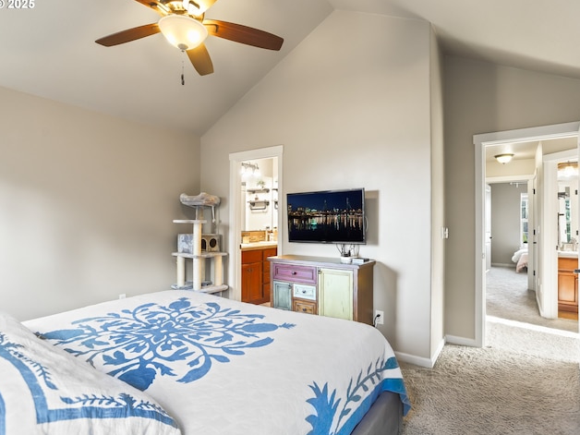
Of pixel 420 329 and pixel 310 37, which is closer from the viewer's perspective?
pixel 420 329

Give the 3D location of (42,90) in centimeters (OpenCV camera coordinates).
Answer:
(-228, -117, 312)

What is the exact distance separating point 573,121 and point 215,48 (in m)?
3.39

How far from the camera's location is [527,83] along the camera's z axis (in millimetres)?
3204

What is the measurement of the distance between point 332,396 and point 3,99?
3.57 metres

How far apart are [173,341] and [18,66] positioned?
2.80 m

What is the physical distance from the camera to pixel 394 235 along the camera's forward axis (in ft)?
10.5

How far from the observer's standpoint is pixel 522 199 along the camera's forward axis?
355 inches

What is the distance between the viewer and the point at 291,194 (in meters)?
3.67

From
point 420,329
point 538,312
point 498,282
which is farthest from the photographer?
point 498,282

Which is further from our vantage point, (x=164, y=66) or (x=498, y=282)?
(x=498, y=282)

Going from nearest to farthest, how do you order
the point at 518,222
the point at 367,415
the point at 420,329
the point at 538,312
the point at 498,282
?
the point at 367,415 → the point at 420,329 → the point at 538,312 → the point at 498,282 → the point at 518,222

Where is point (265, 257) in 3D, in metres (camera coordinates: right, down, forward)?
(-0.38, 0.61, 5.17)

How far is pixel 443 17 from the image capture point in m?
2.74

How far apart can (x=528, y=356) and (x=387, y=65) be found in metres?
3.03

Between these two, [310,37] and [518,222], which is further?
[518,222]

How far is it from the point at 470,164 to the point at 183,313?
3.11 m

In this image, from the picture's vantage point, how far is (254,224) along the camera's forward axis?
610cm

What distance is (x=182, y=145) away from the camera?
14.8 feet

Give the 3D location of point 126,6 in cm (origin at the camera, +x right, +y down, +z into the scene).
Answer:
(-130, -167, 268)

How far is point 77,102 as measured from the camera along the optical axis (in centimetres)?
340

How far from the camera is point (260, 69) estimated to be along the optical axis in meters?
3.99

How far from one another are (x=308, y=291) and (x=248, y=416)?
233 centimetres
